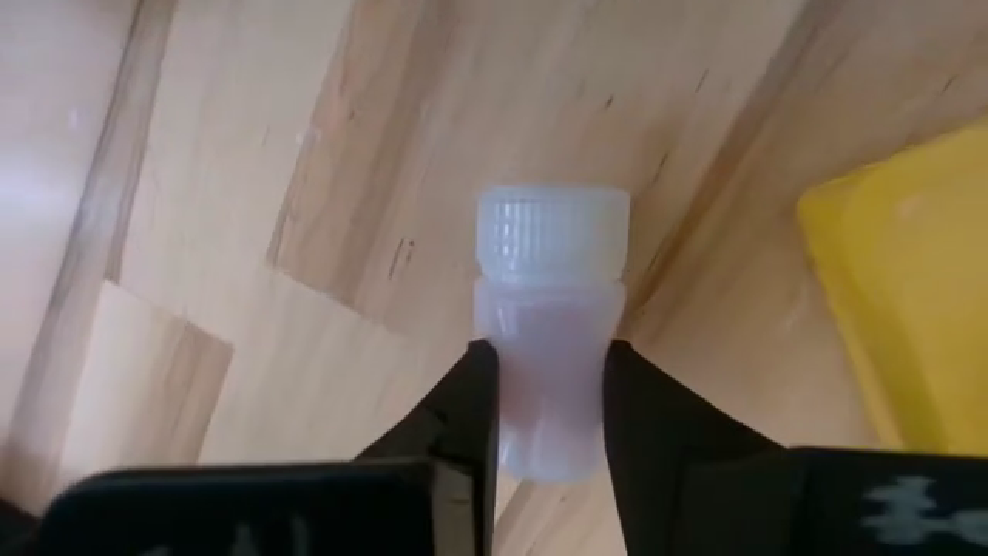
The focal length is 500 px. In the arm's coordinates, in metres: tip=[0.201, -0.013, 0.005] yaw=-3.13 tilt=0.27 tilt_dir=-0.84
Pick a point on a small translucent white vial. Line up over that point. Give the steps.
Small translucent white vial: at (550, 334)
Spot straight below the gripper: (544, 369)
Error right in the image ≈ 0.002 m
Error up in the image ≈ 0.009 m
Image right, in the arm's axes = (cos(yaw), sin(yaw)) = (cos(-3.13), sin(-3.13)) = (-1.000, -0.012)
Image up, in the arm's axes = (-sin(yaw), cos(yaw)) = (0.012, -1.000)
Move = error right × image right + error up × image up = 0.002 × (-1.000, -0.012) + 0.009 × (0.012, -1.000) = (-0.002, -0.009) m
New position = tip + move = (0.201, -0.013) + (-0.002, -0.009) = (0.199, -0.022) m
Length of the move = √((-0.002)² + (-0.009)²) = 0.009 m
Lined up to begin with (within 0.02 m)? 0.009 < 0.02, so yes
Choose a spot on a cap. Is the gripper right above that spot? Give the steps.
Cap: at (553, 233)
Spot straight below the gripper: (544, 369)
Error right in the image ≈ 0.002 m
Error up in the image ≈ 0.030 m
Image right, in the arm's axes = (cos(yaw), sin(yaw)) = (cos(-3.13), sin(-3.13)) = (-1.000, -0.012)
Image up, in the arm's axes = (-sin(yaw), cos(yaw)) = (0.012, -1.000)
Move = error right × image right + error up × image up = 0.002 × (-1.000, -0.012) + 0.030 × (0.012, -1.000) = (-0.002, -0.030) m
New position = tip + move = (0.201, -0.013) + (-0.002, -0.030) = (0.199, -0.043) m
Length of the move = √((-0.002)² + (-0.030)²) = 0.030 m
Lined up (within 0.02 m)? 0.030 ≥ 0.02, so no
